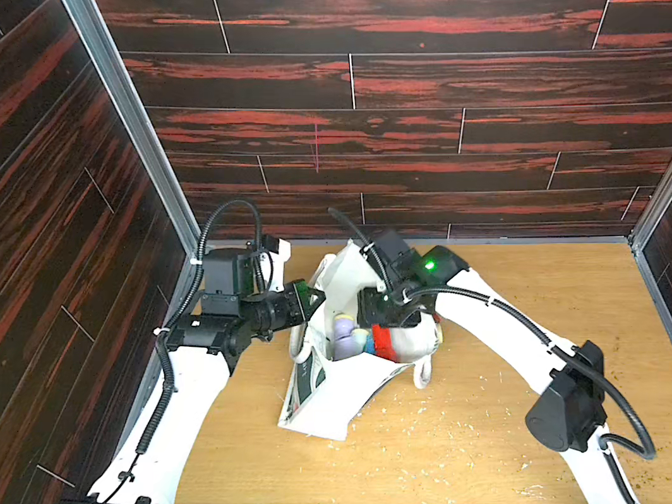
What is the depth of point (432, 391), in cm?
95.3
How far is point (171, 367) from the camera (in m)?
0.511
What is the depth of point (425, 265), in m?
0.627
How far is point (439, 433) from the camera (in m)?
0.899
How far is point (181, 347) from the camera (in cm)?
53.2
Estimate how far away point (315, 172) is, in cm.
106.2
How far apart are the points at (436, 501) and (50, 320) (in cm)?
71.3
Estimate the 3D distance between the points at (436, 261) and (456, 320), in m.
0.084
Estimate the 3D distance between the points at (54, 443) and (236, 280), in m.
0.458
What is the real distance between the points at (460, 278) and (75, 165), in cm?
69.3
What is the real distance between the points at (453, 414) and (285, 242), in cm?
47.9
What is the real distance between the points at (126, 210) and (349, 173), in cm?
47.5
